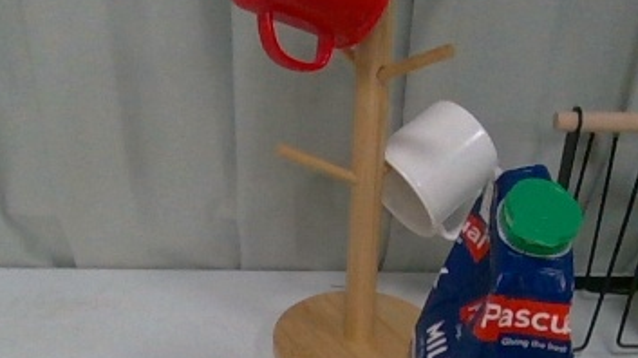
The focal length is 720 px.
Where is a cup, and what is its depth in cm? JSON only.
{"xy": [443, 156], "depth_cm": 47.0}
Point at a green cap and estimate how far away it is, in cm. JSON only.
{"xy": [539, 216], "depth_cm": 28.2}
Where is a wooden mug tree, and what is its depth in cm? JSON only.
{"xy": [338, 342], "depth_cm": 53.3}
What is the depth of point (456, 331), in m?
0.324
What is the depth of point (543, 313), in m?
0.293
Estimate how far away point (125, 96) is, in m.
0.528
